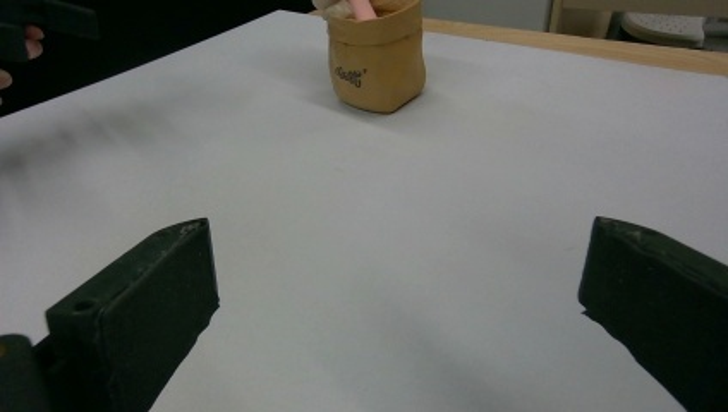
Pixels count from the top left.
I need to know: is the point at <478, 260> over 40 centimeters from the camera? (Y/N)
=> N
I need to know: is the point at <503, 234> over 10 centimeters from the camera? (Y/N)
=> Y
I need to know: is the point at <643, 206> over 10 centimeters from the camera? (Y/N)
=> Y
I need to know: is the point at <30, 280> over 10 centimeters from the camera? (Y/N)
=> Y
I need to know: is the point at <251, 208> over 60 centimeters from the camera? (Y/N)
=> N
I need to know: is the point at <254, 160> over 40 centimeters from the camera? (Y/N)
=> N
